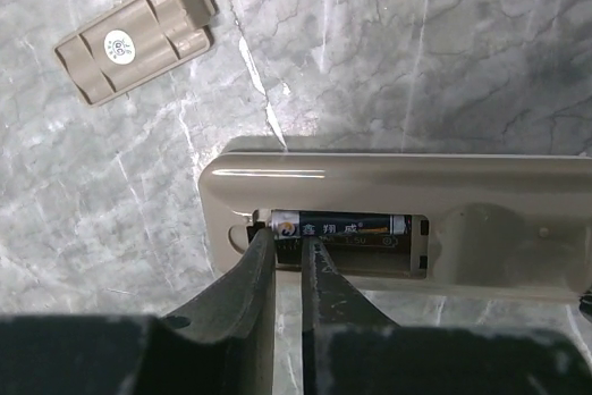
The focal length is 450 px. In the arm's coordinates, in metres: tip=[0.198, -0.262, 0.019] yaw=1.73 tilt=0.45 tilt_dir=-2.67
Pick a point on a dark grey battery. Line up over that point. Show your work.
Dark grey battery: at (290, 225)
Where the gripper would land: (306, 213)
Gap right in the picture ≈ -0.002 m
Gap up in the picture ≈ 0.007 m, ignoring height (the point only appears below the landing spot because of the viewpoint)
Picture right, in the arm's axes = (cos(yaw), sin(yaw)) = (cos(1.73), sin(1.73)) = (-0.159, 0.987)
Picture up, in the arm's axes = (-sin(yaw), cos(yaw)) = (-0.987, -0.159)
Move = gap right · picture right + gap up · picture up = -0.002 · (-0.159, 0.987) + 0.007 · (-0.987, -0.159) = (-0.007, -0.003) m
Goal = tip + move = (0.198, -0.262) + (-0.007, -0.003) = (0.191, -0.265) m
Length of the move = √((-0.007)² + (-0.003)²) = 0.008 m
Lined up before moving (within 0.02 m)? 0.008 < 0.02, so yes
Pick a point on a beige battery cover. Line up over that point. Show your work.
Beige battery cover: at (154, 32)
Where the gripper would land: (306, 213)
Gap right in the picture ≈ -0.051 m
Gap up in the picture ≈ 0.064 m
Picture right, in the arm's axes = (cos(yaw), sin(yaw)) = (cos(1.73), sin(1.73)) = (-0.159, 0.987)
Picture up, in the arm's axes = (-sin(yaw), cos(yaw)) = (-0.987, -0.159)
Move = gap right · picture right + gap up · picture up = -0.051 · (-0.159, 0.987) + 0.064 · (-0.987, -0.159) = (-0.055, -0.061) m
Goal = tip + move = (0.198, -0.262) + (-0.055, -0.061) = (0.143, -0.323) m
Length of the move = √((-0.055)² + (-0.061)²) = 0.082 m
Lined up before moving (within 0.02 m)? 0.082 ≥ 0.02, so no
